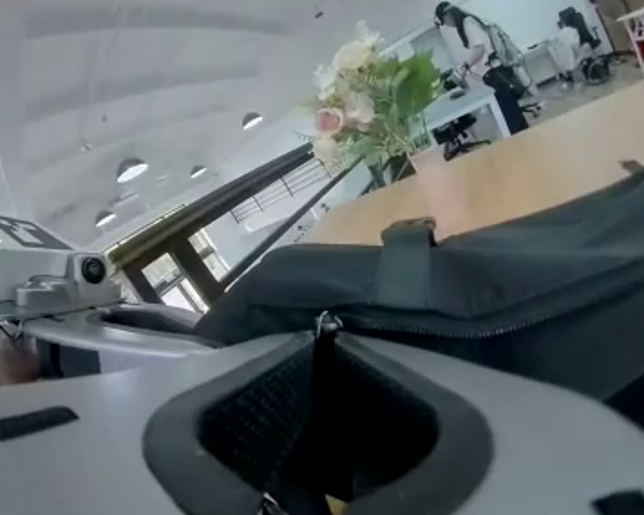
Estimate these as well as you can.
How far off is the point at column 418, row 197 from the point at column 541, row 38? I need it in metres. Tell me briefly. They're about 5.31 metres apart.
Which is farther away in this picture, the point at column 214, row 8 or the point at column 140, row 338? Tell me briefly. The point at column 214, row 8, it's more distant.
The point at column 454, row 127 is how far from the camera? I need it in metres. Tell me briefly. About 2.79 metres from the camera.
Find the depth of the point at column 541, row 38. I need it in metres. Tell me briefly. Its depth is about 2.83 metres.
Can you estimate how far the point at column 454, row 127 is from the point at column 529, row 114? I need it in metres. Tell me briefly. Around 1.29 metres.
